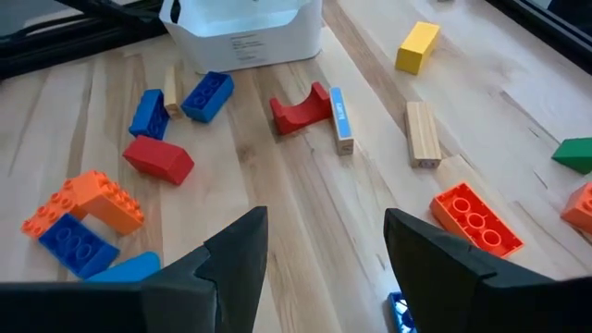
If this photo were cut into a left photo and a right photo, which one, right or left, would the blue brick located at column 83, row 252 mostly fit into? left
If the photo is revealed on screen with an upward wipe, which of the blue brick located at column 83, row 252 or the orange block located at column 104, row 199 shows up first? the blue brick
